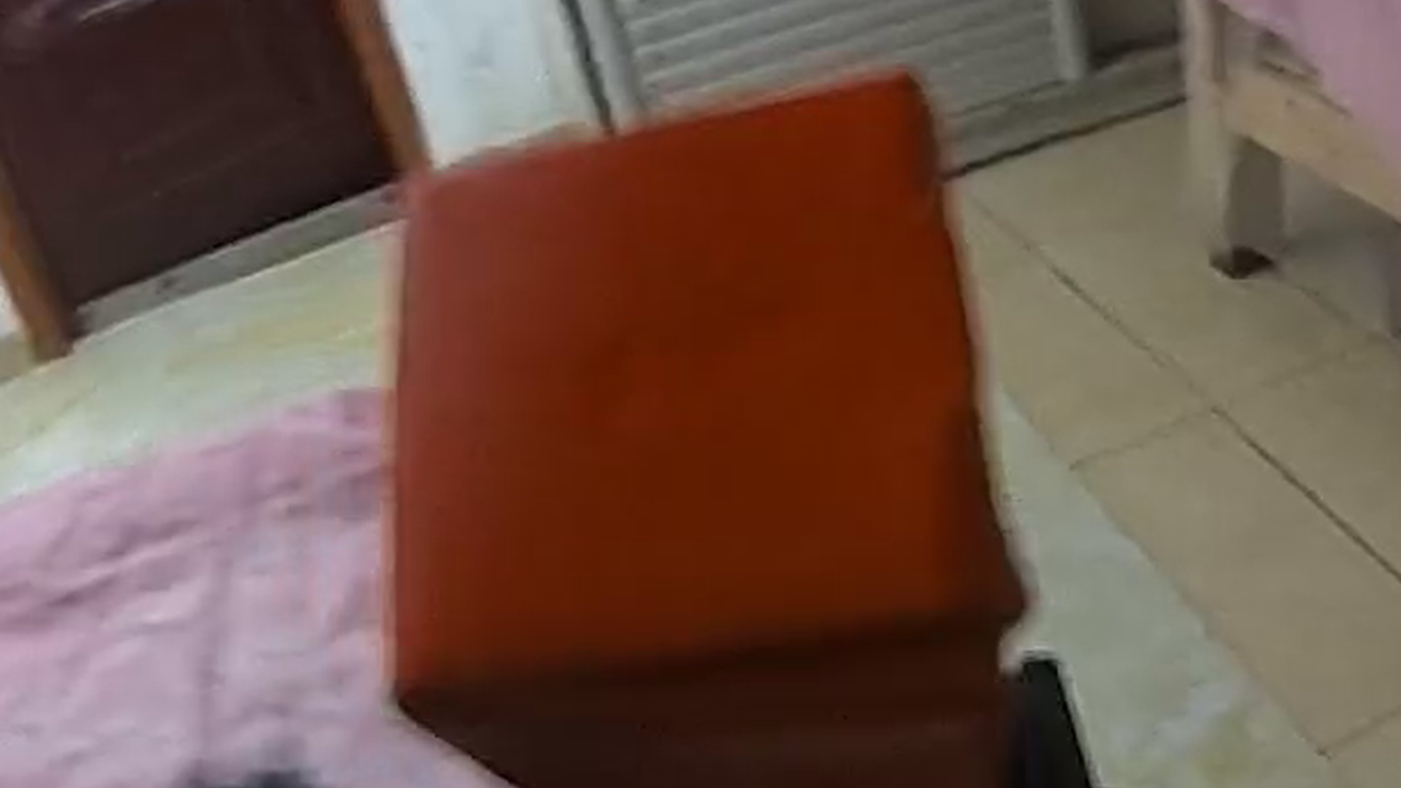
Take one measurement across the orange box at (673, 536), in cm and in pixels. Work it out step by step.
Actual size ≈ 2.7 cm
Edges: (388, 589), (992, 479)
Apparent size = √((992 − 388)² + (589 − 479)²) = 614 px
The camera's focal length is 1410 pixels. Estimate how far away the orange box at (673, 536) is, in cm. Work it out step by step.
Depth = focal length × actual size ÷ apparent size = 1410 × 2.7 ÷ 614 = 6.2 cm
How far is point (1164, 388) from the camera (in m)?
1.637
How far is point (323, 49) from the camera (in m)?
2.533
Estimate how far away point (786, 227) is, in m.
0.065
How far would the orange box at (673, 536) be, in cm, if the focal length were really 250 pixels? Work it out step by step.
Depth = focal length × actual size ÷ apparent size = 250 × 2.7 ÷ 614 = 1.1 cm
